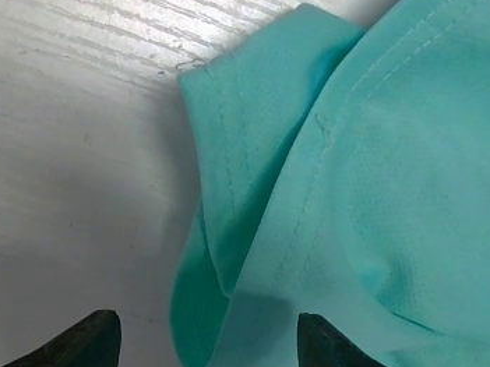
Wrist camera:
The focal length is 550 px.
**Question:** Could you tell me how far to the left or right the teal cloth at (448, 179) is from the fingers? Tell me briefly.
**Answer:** 7.6 cm to the right, approximately.

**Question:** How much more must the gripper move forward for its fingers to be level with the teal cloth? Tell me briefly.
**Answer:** Roughly 4.9 cm.

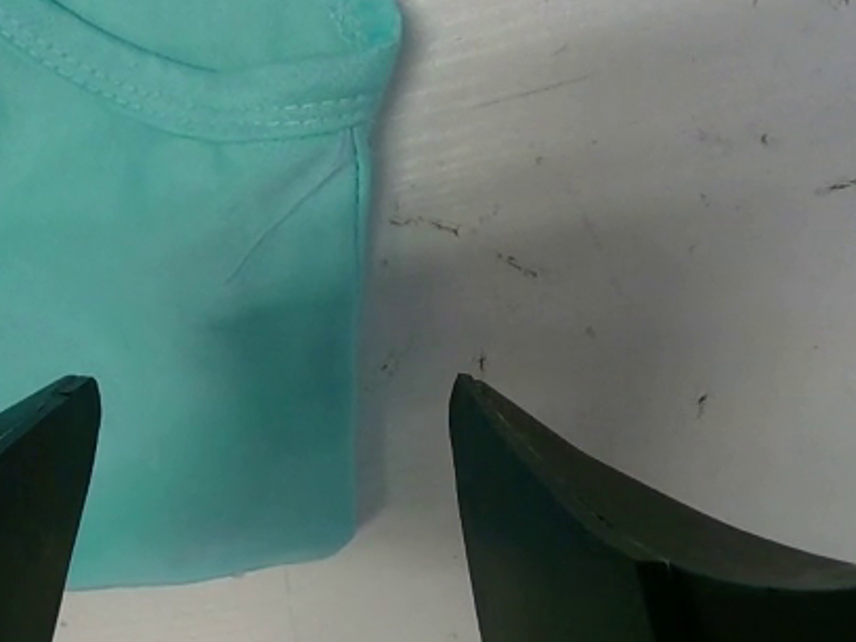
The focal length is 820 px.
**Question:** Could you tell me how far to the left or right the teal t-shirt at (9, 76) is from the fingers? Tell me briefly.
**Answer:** 6.2 cm to the left, approximately.

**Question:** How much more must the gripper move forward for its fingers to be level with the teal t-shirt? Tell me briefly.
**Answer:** Roughly 7.6 cm.

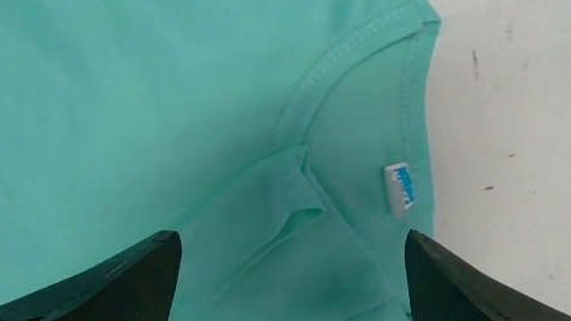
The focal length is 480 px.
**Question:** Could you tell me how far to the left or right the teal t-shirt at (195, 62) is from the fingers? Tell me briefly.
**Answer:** 5.1 cm to the left, approximately.

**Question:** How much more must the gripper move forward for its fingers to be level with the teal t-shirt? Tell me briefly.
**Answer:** Roughly 11.5 cm.

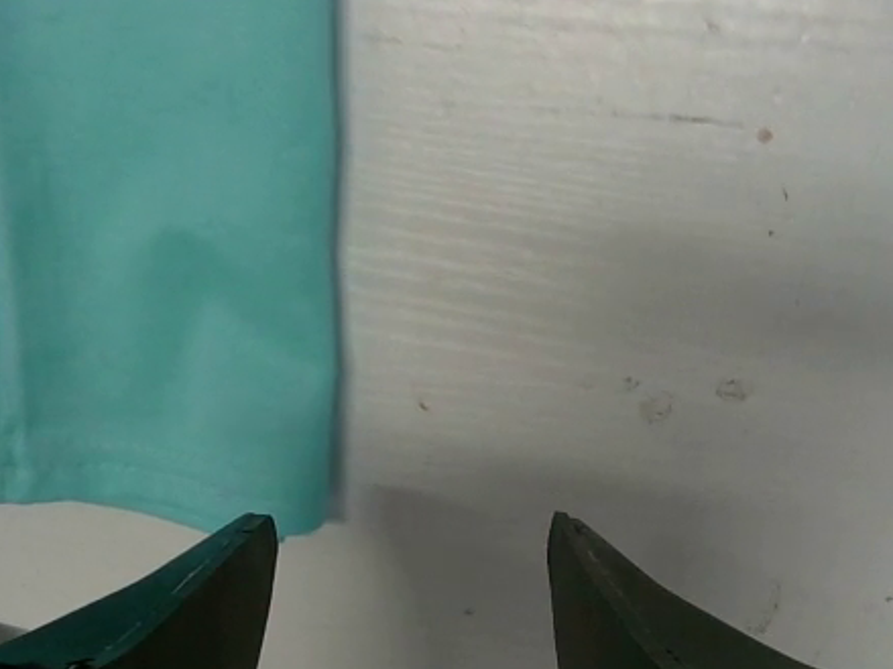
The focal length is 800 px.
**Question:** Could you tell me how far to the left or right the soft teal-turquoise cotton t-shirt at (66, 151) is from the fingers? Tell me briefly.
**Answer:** 7.5 cm to the left, approximately.

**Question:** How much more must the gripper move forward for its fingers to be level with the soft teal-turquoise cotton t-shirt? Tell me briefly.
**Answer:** Roughly 7.4 cm.

